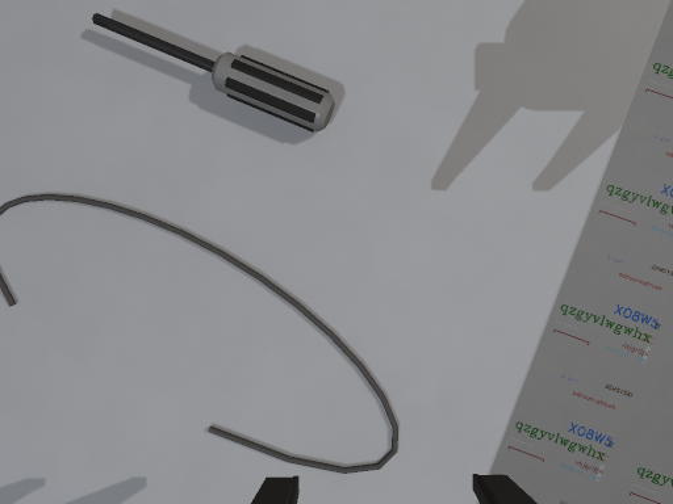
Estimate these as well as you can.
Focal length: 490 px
depth at the spot at <510, 360>: 10.7 in.
the screwdriver @ <247, 80> depth value: 10.1 in.
range to the spot at <185, 93>: 11.0 in.
the spot at <161, 240> z-depth: 11.1 in.
the spot at <291, 46> depth (from camera): 10.8 in.
depth reading for the spot at <433, 204>: 10.7 in.
